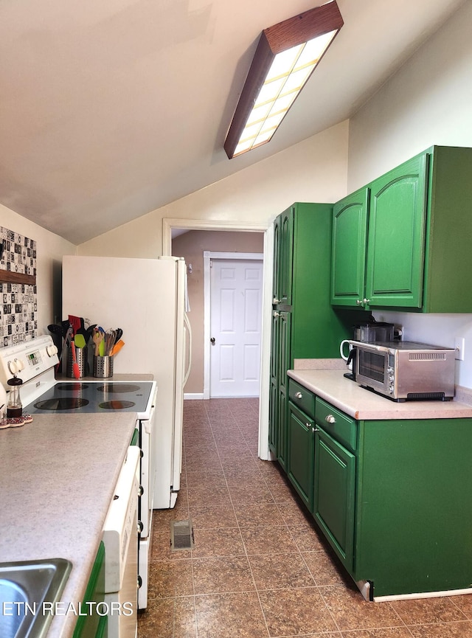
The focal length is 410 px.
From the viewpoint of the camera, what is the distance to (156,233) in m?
3.27

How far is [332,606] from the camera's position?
1.86 m

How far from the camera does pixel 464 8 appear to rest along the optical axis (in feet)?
6.61

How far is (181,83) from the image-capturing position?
1395mm

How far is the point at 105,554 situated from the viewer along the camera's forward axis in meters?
0.93

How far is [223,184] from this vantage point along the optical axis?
330 cm

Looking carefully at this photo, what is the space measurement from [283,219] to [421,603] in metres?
2.48

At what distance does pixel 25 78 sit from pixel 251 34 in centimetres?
73

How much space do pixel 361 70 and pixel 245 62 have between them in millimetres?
1210

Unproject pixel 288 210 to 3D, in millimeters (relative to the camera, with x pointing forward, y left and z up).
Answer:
(3020, -391, 805)

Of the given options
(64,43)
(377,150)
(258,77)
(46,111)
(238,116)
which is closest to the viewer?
(64,43)

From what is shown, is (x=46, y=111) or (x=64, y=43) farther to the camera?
(x=46, y=111)

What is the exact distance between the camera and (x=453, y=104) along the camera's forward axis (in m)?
2.11

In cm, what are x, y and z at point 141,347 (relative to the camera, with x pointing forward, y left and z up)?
(264, 61, -19)

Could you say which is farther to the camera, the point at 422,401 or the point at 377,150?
the point at 377,150

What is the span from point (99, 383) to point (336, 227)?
187 centimetres

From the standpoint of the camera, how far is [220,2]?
1102 mm

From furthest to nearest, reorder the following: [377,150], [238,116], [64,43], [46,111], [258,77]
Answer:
[377,150], [238,116], [258,77], [46,111], [64,43]

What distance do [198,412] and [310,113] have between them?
3.46 m

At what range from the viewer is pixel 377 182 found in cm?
227

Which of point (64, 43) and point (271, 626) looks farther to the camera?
point (271, 626)

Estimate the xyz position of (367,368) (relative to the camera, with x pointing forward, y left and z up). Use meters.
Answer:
(2.27, -0.74, -0.28)

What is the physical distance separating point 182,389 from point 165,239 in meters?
1.23
